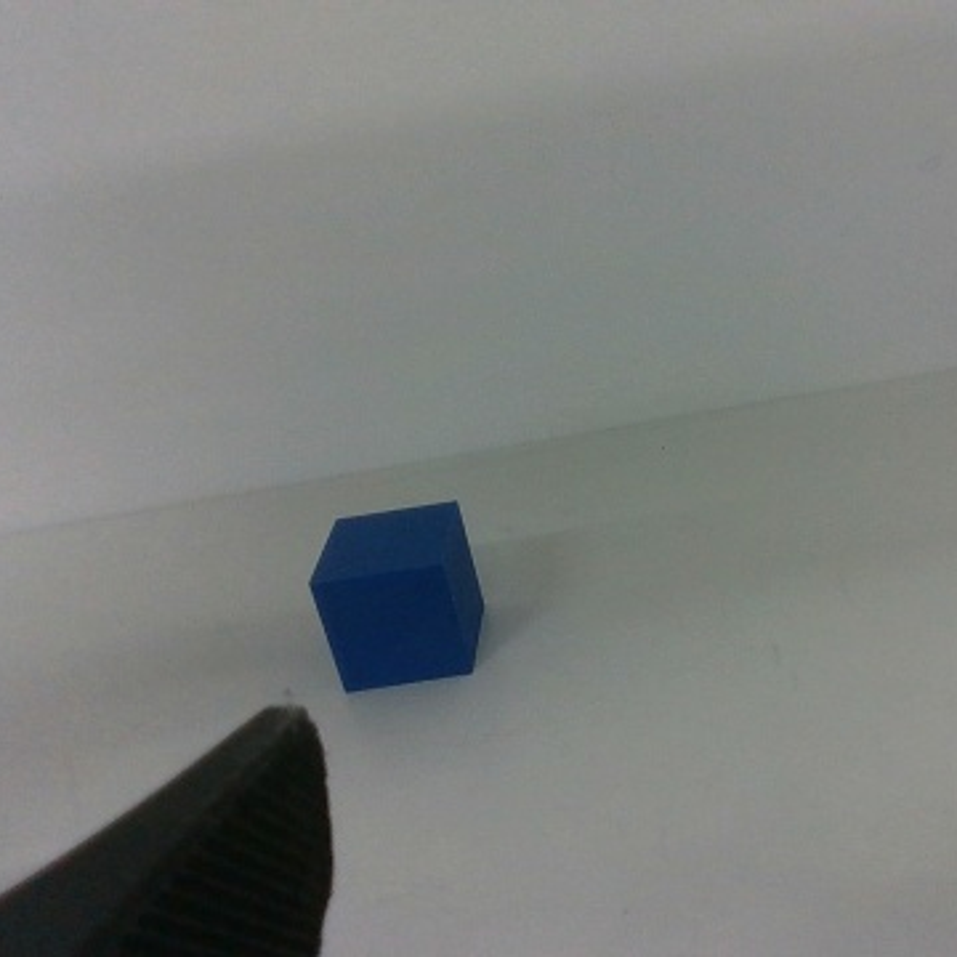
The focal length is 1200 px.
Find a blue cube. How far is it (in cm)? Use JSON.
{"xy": [397, 596], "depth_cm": 44.6}
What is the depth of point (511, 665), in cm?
46.9
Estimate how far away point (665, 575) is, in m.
0.516
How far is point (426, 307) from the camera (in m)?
0.634
